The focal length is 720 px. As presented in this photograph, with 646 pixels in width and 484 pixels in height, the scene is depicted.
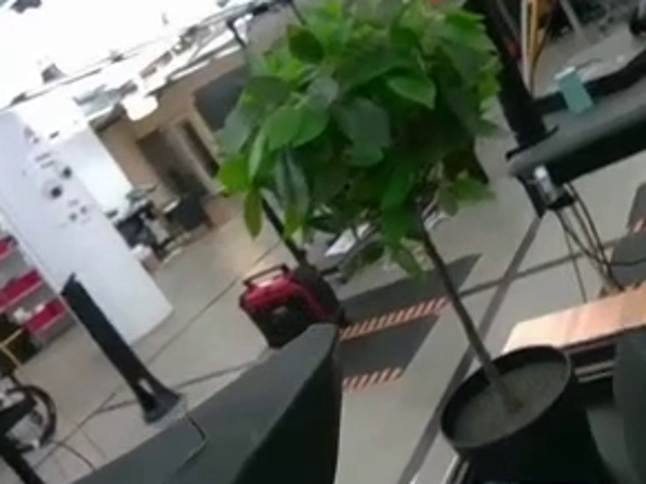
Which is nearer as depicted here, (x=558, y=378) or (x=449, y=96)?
(x=449, y=96)

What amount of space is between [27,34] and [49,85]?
0.343 m

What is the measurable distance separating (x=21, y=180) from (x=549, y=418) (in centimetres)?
474.0

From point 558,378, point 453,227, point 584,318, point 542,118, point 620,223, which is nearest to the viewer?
point 558,378

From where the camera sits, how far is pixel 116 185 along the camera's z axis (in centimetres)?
525.5

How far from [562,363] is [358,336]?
3053 mm

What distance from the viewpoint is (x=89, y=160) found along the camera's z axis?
5.168m

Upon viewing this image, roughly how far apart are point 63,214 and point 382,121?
479.1 cm

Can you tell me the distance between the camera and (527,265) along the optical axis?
10.288 feet

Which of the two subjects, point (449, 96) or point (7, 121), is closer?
point (449, 96)

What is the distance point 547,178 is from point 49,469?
3.668 meters

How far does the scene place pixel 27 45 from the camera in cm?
492.1

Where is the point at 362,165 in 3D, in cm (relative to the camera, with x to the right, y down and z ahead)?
(2.6, -4.7, 44.3)

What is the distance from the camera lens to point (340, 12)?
472 millimetres

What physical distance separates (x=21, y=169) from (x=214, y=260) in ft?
4.576

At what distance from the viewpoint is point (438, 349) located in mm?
2939

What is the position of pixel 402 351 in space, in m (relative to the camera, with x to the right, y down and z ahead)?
(0.359, 0.481, 3.143)

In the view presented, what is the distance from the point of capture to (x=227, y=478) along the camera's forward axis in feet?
0.210

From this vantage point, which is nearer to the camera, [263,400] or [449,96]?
[263,400]

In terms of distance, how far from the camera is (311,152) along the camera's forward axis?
1.512ft

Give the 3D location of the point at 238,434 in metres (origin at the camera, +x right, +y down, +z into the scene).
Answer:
(-0.008, 0.019, 0.073)

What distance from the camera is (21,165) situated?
4.790 meters

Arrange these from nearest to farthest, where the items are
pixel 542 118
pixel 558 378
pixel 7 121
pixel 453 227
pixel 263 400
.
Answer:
pixel 263 400 < pixel 558 378 < pixel 542 118 < pixel 453 227 < pixel 7 121
